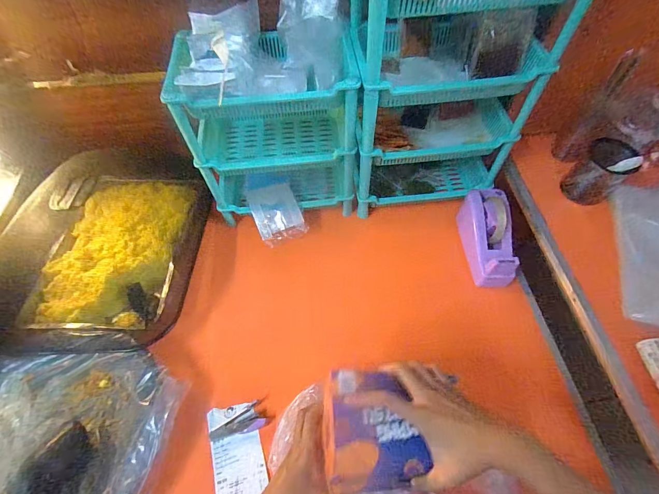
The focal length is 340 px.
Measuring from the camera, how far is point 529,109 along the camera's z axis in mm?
579

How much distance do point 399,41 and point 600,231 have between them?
1.683 feet

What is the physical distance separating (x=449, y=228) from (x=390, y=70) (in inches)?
14.09

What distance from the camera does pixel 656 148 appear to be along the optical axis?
73.3cm

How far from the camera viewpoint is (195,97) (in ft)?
1.664

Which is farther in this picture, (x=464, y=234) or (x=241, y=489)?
(x=464, y=234)

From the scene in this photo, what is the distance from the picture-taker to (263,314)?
682 mm

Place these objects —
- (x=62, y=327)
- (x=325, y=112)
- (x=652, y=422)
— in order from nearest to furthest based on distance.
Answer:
(x=652, y=422) → (x=62, y=327) → (x=325, y=112)

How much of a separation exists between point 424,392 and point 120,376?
50.0cm

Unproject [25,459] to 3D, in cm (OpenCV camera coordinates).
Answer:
(-42.9, 29.9, 47.3)

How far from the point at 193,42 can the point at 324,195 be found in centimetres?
41.5

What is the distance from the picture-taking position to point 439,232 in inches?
30.06

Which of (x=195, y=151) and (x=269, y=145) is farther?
(x=269, y=145)

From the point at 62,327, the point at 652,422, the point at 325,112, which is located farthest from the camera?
the point at 325,112

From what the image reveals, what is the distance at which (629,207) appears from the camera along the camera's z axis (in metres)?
0.623

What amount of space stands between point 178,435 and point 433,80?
0.746 metres

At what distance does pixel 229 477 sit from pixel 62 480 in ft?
0.733

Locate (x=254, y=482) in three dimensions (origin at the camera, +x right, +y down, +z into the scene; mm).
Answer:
(-116, 364, 518)

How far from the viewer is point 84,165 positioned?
0.683 metres

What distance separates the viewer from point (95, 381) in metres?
0.568

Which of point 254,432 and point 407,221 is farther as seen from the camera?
point 407,221

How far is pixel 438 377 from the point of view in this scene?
415mm

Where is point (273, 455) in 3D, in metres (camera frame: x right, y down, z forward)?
(-0.084, 0.313, 0.501)
